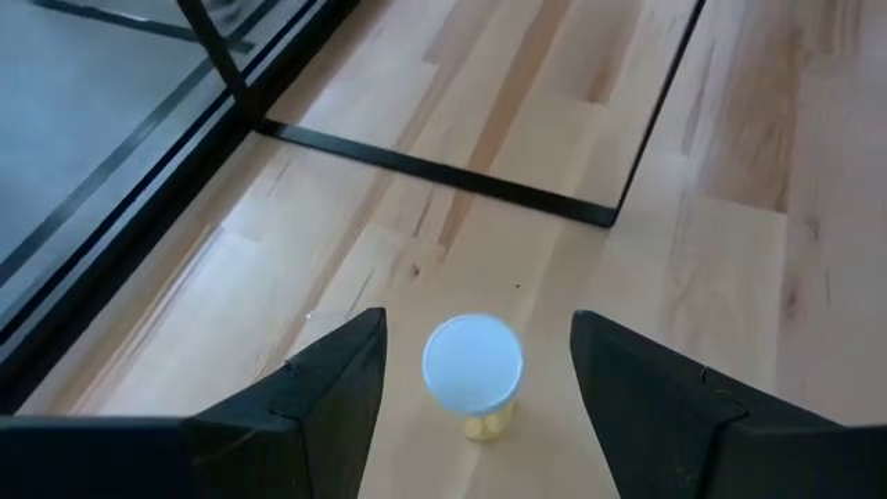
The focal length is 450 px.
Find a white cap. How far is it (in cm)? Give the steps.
Location: (471, 372)
Opposite edges: (472, 316), (472, 415)
Size in pixels = 415 - 316 = 99 px
Real size ≈ 2.5 cm
Distance from the camera = focal length · real size / size in pixels = 450 · 2.5 / 99 = 11.4 cm
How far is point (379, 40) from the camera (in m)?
0.289
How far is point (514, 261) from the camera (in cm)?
19.8
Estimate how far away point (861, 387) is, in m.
0.158
